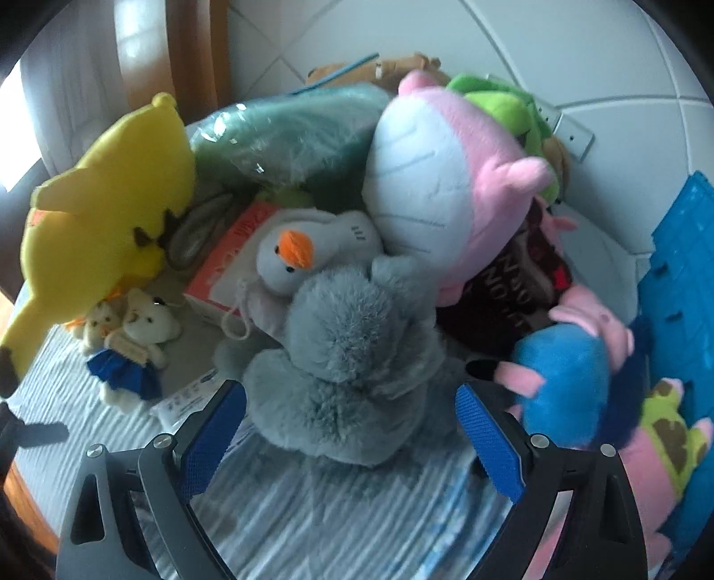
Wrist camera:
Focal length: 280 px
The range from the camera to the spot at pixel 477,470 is seven inches.
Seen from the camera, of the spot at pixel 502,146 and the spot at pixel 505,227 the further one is the spot at pixel 505,227.
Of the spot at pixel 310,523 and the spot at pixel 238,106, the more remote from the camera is the spot at pixel 238,106.
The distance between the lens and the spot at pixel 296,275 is seven inches.
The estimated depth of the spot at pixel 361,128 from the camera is eight inches.
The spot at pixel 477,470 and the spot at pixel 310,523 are five inches apart.
